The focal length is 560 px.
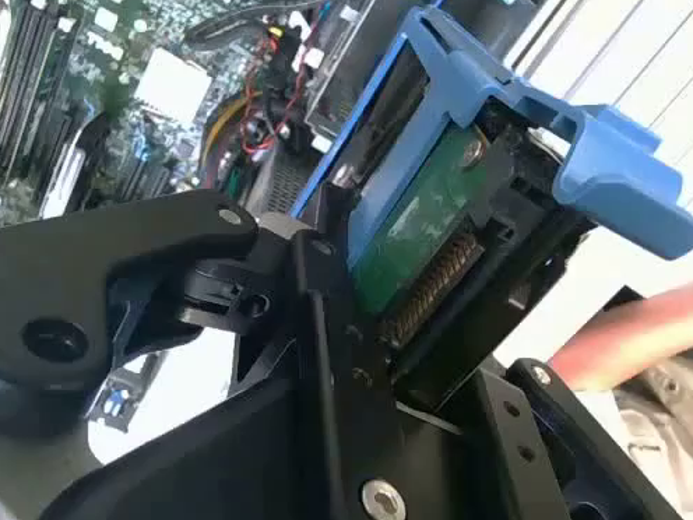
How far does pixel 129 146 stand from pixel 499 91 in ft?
1.304

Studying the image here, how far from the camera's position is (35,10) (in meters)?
0.378

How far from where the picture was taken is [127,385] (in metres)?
0.452

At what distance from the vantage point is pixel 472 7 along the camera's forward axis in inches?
12.54

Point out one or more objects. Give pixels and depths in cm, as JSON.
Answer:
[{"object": "disk", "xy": [431, 236], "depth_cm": 10.6}]

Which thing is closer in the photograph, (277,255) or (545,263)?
(545,263)

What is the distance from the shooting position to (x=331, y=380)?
80 millimetres

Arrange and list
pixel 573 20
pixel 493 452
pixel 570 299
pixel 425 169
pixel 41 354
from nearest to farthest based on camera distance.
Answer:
1. pixel 41 354
2. pixel 493 452
3. pixel 425 169
4. pixel 573 20
5. pixel 570 299

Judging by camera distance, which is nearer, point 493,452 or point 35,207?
point 493,452

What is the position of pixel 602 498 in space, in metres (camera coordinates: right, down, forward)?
(0.046, 0.043, 0.099)

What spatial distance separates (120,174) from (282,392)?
418mm

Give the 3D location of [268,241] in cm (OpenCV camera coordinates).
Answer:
(-1.7, -0.4, 12.0)

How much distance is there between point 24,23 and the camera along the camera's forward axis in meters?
0.384

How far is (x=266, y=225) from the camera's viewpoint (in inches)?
4.90

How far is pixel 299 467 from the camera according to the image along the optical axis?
72mm

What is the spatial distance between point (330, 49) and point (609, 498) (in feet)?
1.029

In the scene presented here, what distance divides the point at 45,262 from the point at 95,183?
421mm

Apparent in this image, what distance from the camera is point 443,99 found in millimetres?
117
